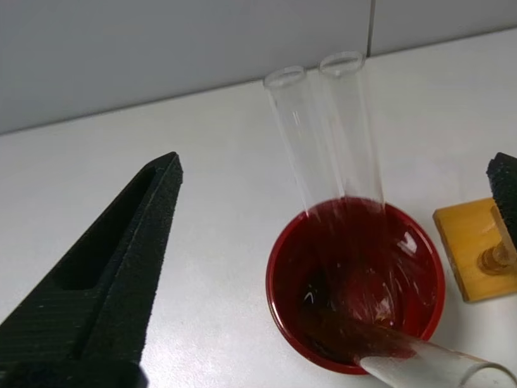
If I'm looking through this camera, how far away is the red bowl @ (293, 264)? 0.216 metres.
